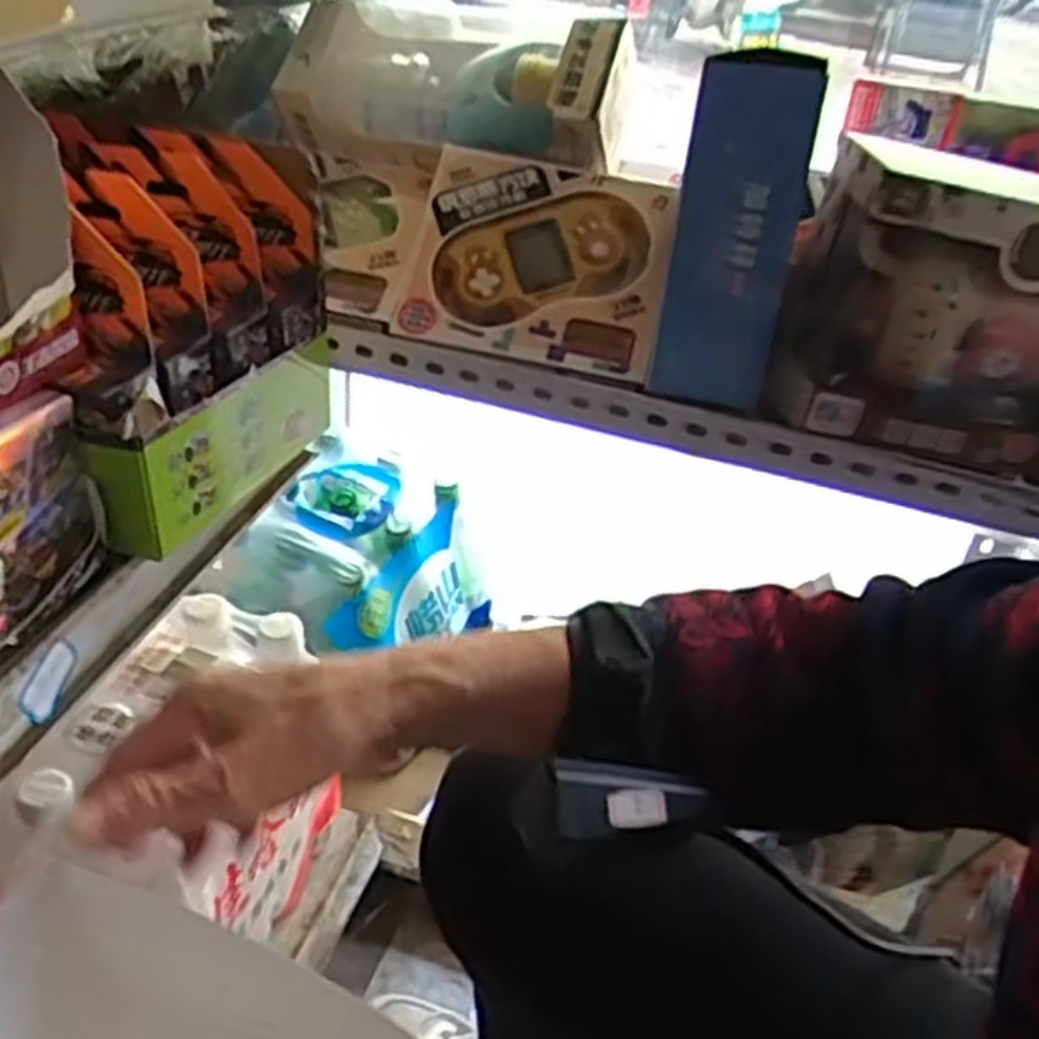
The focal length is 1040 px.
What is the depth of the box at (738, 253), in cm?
60.8
